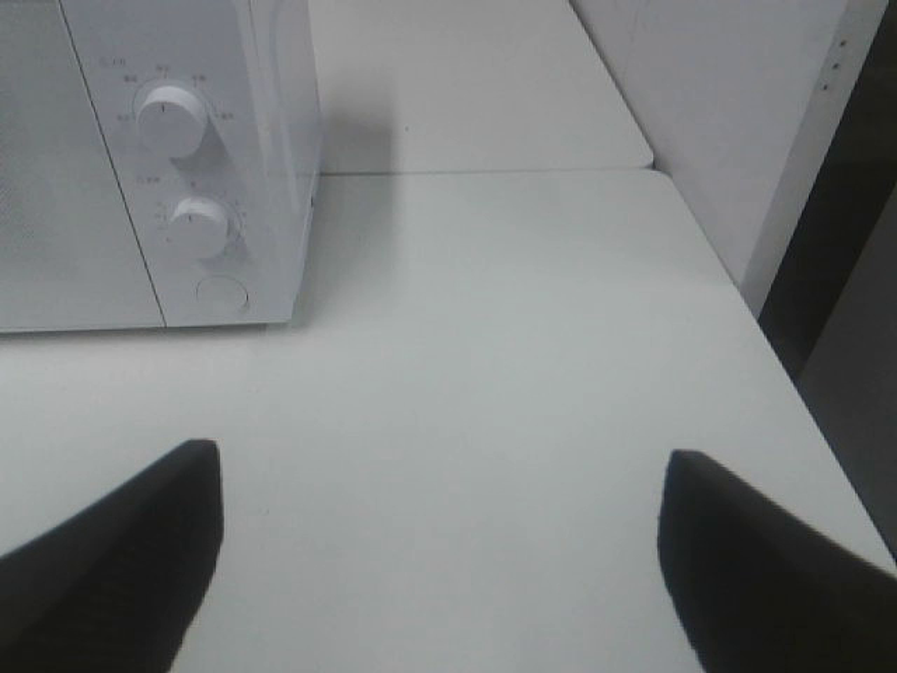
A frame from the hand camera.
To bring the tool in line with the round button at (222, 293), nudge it left.
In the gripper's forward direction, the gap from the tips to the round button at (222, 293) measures 37.9 centimeters.
